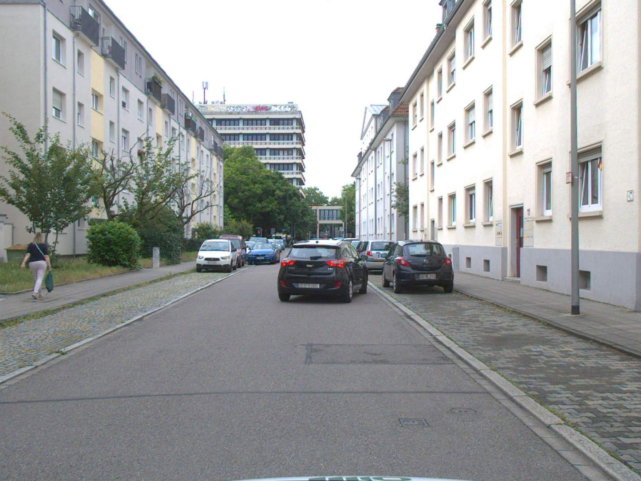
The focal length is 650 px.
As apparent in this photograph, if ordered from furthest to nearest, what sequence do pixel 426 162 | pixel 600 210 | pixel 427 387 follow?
1. pixel 426 162
2. pixel 600 210
3. pixel 427 387

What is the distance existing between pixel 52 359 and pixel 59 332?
2844mm

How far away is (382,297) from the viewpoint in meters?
16.7

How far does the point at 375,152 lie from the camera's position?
2510 inches

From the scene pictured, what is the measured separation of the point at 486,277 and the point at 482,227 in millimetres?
2378

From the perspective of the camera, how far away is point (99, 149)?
40172mm

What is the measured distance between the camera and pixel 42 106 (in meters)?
31.1

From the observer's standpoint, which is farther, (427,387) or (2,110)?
(2,110)

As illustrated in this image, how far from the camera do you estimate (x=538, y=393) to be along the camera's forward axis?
6357 millimetres

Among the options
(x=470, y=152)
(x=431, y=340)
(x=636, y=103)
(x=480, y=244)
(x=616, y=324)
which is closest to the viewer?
(x=431, y=340)

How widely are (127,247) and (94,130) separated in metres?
13.6

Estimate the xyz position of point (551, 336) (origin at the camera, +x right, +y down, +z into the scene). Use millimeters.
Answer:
(3640, 1435, 10188)

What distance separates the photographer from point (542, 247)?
17352 millimetres

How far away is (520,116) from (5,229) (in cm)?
2262

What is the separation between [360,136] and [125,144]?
38.6 metres

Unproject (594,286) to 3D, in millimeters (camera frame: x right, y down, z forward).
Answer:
(6035, 963, 14195)

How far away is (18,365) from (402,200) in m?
39.8

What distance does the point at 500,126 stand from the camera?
2138 cm

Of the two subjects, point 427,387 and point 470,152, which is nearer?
point 427,387

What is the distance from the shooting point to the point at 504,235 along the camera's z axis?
69.3 ft

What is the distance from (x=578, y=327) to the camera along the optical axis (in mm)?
10447

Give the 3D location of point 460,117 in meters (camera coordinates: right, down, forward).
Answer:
(5.89, -4.90, 27.00)

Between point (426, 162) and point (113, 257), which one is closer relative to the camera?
point (113, 257)
